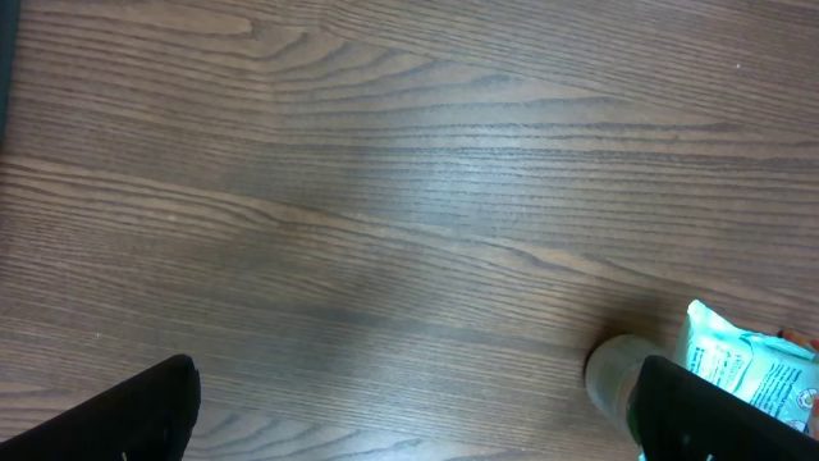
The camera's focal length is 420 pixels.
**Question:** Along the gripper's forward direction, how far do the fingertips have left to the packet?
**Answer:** Approx. 17.4cm

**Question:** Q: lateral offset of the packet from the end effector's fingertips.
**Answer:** Right: 26.5cm

